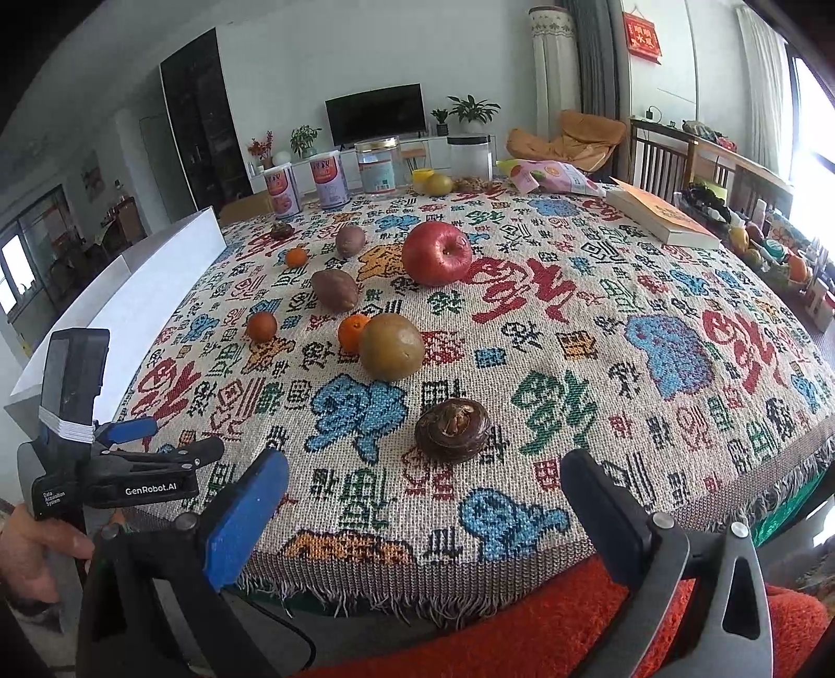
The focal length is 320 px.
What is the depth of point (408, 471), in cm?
18.9
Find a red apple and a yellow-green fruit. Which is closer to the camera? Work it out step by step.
Red apple: pixel (436, 255), depth: about 29.2 cm
Yellow-green fruit: pixel (392, 349), depth: about 22.3 cm
Depths: 22.3 < 29.2
Answer: yellow-green fruit
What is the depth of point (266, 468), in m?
0.10
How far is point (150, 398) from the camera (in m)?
0.26
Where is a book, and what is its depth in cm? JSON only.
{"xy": [645, 208], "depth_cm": 40.6}
